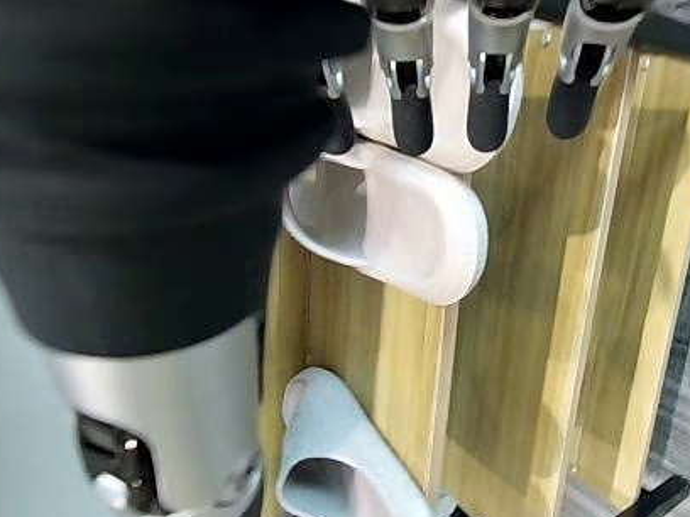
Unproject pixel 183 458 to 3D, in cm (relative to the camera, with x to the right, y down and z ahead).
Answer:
(-1.8, 2.3, 6.3)

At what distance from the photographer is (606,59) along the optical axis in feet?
0.47

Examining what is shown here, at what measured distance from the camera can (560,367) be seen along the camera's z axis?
48.0cm

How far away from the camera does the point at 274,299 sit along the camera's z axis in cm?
50.6

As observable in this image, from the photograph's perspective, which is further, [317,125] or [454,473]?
[454,473]

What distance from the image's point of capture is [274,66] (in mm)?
53

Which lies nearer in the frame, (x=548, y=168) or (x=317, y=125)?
(x=317, y=125)

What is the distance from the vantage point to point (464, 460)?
0.58 metres

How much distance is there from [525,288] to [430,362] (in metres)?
0.17

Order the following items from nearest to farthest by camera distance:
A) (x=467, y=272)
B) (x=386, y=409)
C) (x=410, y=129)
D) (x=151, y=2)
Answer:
1. (x=151, y=2)
2. (x=410, y=129)
3. (x=467, y=272)
4. (x=386, y=409)

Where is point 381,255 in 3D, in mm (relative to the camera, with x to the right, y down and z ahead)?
(24, -2, 343)

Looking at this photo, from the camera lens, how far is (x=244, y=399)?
0.218 feet

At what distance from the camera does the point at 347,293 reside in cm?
44.1

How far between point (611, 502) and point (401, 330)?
43.2 centimetres

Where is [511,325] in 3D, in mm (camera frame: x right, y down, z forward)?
(162, 64, 506)

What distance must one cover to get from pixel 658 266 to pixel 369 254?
380 mm

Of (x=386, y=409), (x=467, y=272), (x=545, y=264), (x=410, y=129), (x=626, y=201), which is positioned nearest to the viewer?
(x=410, y=129)

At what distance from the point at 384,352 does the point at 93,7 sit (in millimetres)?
376

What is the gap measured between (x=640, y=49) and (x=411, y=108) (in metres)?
0.33

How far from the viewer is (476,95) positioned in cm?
16.6

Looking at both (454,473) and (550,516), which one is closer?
(550,516)

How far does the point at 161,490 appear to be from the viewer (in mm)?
64

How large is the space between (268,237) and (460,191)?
0.24 m
